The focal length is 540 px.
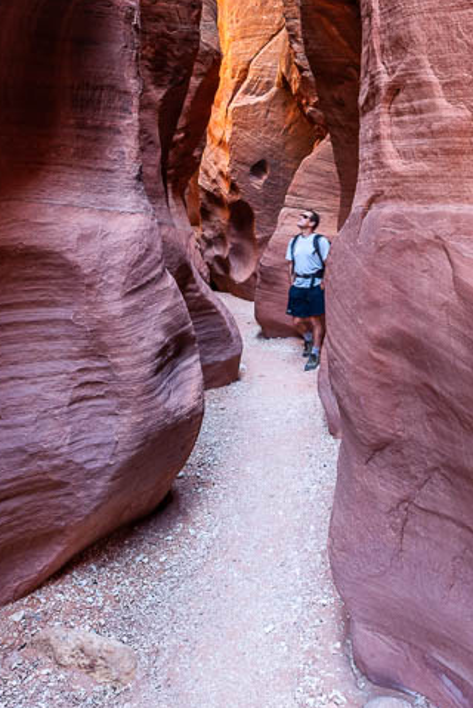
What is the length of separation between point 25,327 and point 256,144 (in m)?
10.2

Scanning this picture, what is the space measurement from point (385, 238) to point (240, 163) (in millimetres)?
10562

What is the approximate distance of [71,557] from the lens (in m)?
2.83

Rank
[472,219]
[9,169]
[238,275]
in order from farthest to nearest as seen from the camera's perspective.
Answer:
[238,275] > [9,169] > [472,219]

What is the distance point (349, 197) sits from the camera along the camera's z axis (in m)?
5.39

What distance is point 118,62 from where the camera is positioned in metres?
2.73

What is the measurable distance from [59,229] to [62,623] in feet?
5.65

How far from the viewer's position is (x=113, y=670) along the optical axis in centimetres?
231

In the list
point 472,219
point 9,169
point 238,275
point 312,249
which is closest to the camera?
point 472,219

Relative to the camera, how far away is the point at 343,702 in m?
2.13

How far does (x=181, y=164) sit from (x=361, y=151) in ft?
15.8

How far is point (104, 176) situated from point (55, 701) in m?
2.27

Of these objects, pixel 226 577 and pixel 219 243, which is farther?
pixel 219 243

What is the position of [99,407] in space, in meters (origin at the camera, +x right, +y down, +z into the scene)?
(-0.66, 0.23, 2.74)

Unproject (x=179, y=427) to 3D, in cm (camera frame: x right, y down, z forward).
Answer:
(-30, 37, 303)

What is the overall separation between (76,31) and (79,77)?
226 mm

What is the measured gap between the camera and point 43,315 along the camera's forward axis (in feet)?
8.67

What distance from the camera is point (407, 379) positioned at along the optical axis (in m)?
2.05

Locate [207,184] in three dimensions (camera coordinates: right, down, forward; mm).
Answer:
(-751, -4496, 13574)

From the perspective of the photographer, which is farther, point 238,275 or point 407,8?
point 238,275

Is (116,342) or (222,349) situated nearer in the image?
(116,342)

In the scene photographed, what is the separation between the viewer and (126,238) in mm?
2793

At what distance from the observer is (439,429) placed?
197cm
